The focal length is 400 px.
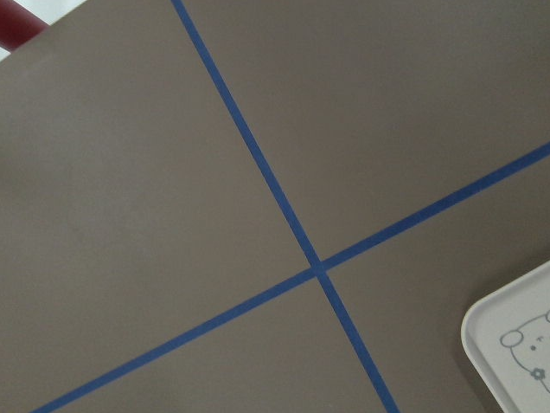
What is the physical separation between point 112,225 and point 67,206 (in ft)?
0.200

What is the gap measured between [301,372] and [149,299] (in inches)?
6.50

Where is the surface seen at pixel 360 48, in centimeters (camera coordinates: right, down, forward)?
(8.1, -15.1, 38.5)

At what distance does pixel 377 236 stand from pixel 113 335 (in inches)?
10.98

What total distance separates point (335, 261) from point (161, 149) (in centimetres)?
21.2

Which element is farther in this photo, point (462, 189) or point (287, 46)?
point (287, 46)

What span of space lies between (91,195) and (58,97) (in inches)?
4.87

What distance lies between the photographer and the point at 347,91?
15.09 inches

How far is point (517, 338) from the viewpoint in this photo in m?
0.328

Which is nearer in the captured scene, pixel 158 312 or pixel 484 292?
pixel 484 292

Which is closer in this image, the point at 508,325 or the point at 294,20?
the point at 508,325

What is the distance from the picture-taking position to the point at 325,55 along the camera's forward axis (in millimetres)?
392

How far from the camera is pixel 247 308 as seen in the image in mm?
380

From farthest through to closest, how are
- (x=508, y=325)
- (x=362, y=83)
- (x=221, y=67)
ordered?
1. (x=221, y=67)
2. (x=362, y=83)
3. (x=508, y=325)

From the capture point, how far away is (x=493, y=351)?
0.331 metres

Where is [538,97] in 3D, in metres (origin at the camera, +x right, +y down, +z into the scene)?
(0.227, -0.094, 0.346)

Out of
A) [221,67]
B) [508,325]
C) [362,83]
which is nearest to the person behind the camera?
[508,325]

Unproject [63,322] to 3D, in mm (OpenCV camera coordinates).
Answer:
(-221, 121, 419)

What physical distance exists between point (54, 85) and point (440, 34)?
1.353 feet

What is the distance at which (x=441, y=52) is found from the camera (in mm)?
368

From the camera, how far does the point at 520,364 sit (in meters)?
0.325

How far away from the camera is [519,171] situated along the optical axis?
0.343 metres

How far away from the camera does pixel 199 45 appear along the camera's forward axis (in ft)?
1.389
